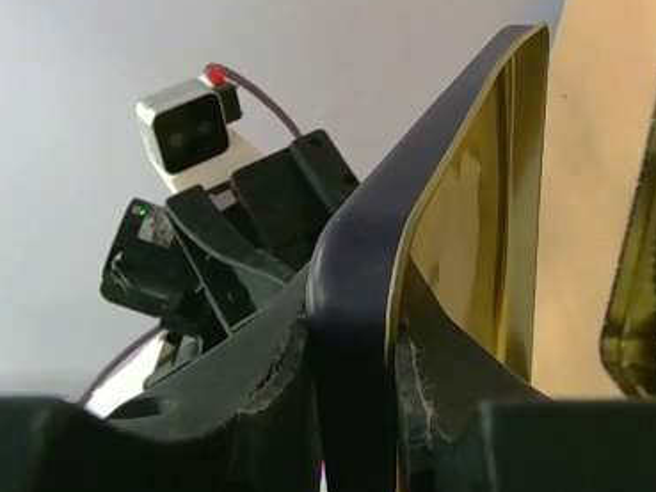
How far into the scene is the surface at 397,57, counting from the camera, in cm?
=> 69.3cm
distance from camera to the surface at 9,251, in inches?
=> 33.5in
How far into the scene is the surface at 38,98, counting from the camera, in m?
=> 0.741m
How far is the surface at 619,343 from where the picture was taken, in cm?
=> 32.8cm
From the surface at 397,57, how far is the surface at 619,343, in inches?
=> 17.3in
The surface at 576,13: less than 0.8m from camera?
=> Yep
